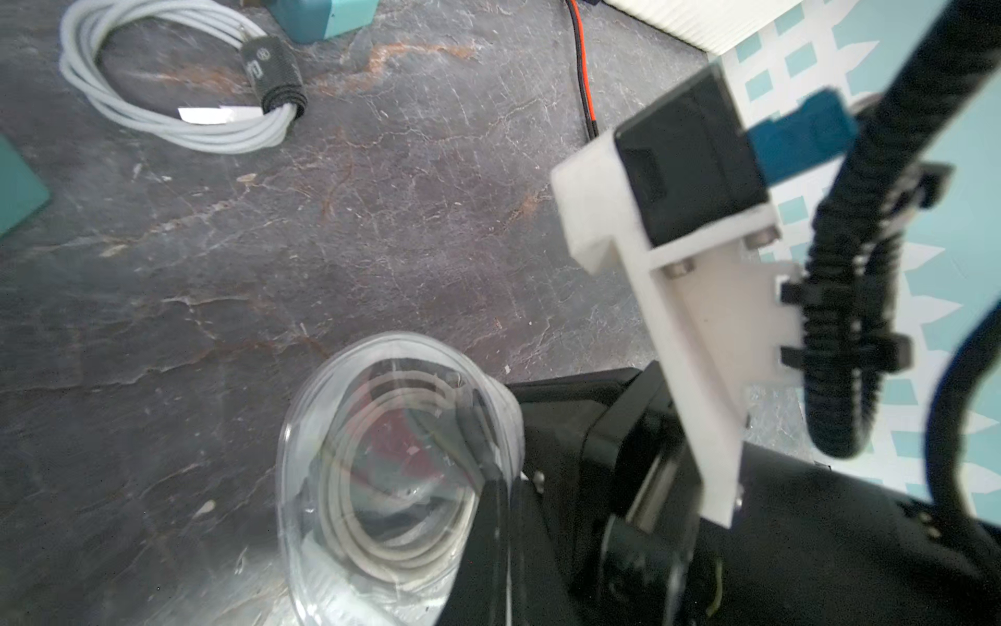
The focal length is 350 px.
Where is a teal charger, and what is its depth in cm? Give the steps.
Pixel: (314, 20)
Edges: (278, 22), (370, 22)
Size in the image = 370 - 278 = 92 px
Actual size ≈ 4.3 cm
Depth = focal length × actual size / size in the image = 350 × 4.3 / 92 = 16.4 cm
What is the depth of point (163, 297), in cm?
12.0
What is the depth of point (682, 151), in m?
0.079
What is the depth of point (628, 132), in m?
0.085
